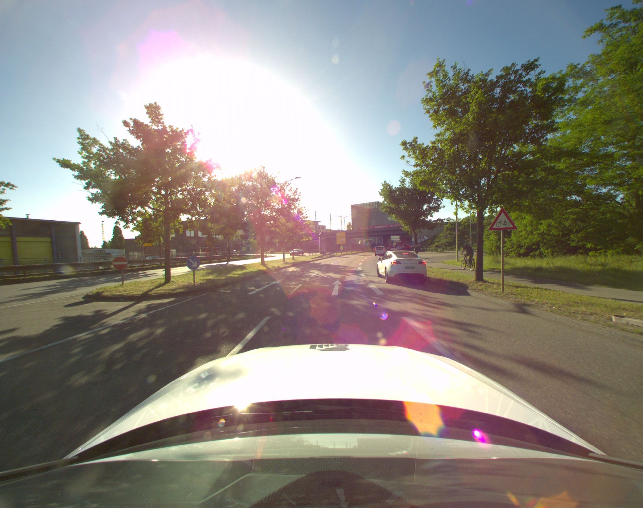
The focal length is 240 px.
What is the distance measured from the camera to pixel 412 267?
10748 millimetres

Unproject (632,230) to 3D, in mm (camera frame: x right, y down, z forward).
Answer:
(15861, -1130, 12454)

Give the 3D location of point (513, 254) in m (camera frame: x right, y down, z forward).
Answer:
(16.76, 0.13, 21.51)

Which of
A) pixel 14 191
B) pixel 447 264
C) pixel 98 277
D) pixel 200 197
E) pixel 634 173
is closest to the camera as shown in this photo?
pixel 200 197

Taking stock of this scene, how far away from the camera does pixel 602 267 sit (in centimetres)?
1250

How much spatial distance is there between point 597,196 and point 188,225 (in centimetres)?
2197

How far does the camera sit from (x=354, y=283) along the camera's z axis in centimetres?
1185

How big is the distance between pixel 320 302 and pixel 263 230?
47.2ft

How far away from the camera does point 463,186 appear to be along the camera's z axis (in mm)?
9738

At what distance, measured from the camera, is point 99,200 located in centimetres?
861

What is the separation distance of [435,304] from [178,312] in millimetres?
7164

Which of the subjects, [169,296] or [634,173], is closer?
[169,296]

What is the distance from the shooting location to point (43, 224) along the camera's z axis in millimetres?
26097

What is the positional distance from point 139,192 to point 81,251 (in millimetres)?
31426

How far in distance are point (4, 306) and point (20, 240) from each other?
27.2 m

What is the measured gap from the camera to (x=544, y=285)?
30.0 ft

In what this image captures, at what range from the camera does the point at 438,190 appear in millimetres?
11041

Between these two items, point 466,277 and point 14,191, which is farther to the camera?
point 14,191

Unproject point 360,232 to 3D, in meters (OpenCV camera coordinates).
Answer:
(11.19, -6.57, 78.44)

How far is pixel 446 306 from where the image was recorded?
22.4ft

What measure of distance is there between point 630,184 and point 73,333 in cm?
2332

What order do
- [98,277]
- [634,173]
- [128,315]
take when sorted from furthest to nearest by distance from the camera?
[98,277]
[634,173]
[128,315]

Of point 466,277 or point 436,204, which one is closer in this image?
point 466,277
